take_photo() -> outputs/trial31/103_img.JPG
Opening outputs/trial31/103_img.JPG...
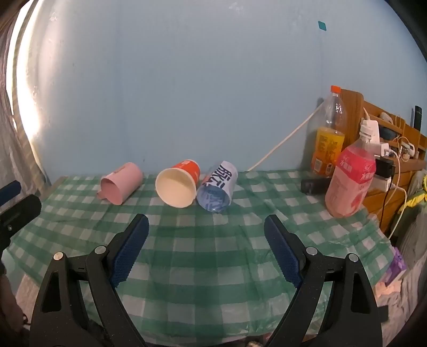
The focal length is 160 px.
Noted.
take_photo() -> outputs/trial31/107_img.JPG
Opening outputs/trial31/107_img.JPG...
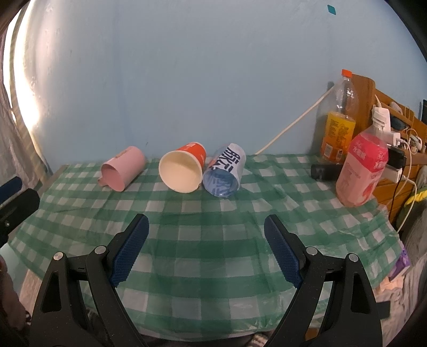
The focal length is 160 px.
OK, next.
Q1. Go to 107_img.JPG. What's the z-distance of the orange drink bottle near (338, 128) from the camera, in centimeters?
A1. 29.8

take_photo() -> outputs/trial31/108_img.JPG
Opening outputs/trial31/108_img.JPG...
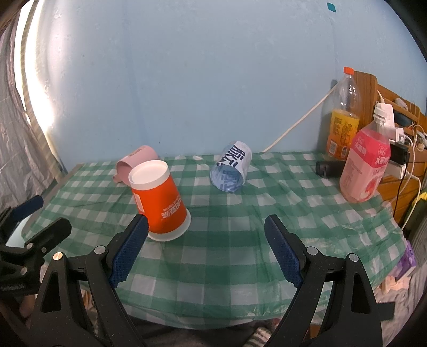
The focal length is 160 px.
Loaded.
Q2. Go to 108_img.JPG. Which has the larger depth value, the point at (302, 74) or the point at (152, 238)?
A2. point at (302, 74)

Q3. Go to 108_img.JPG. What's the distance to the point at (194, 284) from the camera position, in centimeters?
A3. 18.2

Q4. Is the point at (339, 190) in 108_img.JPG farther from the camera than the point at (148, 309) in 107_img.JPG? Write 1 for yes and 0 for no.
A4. 1

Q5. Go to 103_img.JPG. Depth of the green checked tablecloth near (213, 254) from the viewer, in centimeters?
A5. 24.0

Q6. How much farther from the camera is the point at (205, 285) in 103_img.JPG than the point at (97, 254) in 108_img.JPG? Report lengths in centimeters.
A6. 12.8

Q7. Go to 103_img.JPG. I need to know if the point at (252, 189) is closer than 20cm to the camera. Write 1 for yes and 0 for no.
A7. 0

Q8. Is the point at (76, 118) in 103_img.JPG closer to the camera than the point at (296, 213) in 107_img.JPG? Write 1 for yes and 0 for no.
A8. 0

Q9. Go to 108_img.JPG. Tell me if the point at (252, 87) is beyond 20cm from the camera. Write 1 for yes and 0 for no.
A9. 1

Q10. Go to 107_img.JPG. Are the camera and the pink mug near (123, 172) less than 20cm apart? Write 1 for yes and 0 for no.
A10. 0

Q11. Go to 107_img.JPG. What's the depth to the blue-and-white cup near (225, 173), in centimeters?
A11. 27.5

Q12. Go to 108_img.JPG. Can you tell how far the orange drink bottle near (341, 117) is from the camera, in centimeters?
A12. 28.8

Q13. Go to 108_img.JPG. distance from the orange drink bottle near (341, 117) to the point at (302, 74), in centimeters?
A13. 14.6

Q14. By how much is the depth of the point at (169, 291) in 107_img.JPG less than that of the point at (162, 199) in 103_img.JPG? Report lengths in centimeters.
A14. 17.6

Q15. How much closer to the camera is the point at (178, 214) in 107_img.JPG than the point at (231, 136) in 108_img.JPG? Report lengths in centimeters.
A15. 15.6

